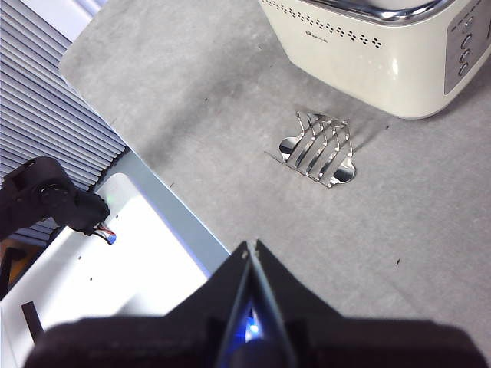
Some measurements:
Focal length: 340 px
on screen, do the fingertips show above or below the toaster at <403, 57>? In the photo, the fingertips are below the toaster at <403, 57>.
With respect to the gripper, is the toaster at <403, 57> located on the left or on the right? Confirmed: right.
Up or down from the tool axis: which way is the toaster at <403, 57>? The gripper should go up.
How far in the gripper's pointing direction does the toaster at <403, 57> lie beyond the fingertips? About 223 mm along the axis.
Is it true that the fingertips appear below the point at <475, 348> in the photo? No.
